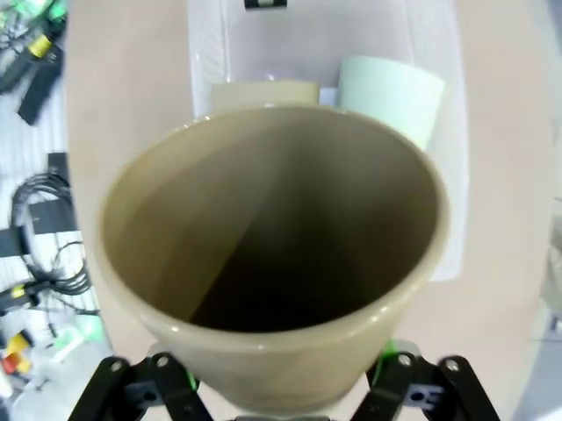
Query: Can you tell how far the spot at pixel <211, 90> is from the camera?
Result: 22.5 cm.
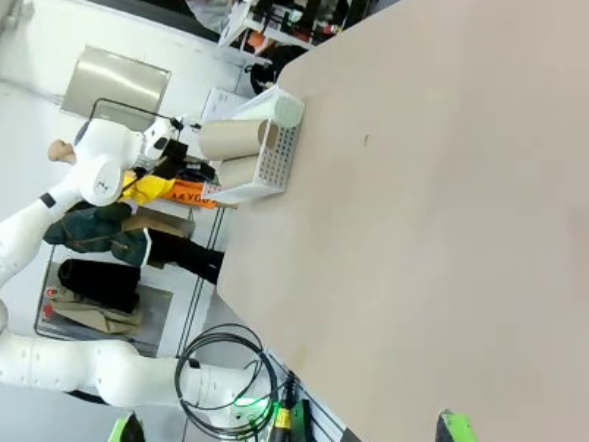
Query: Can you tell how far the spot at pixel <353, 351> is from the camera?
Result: 62.2 cm.
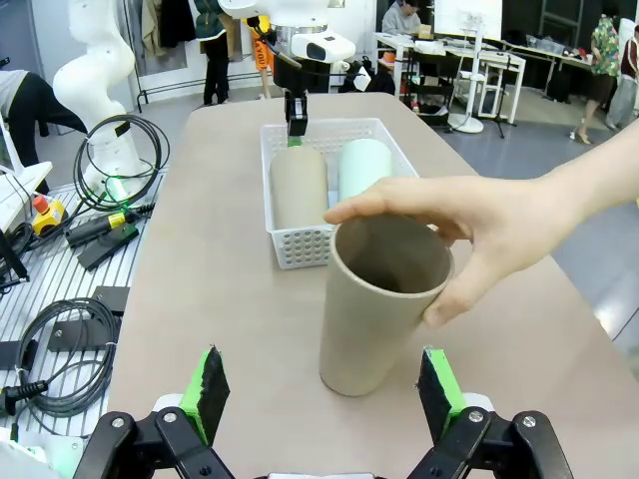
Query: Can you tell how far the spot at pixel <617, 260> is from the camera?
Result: 165.2 cm.
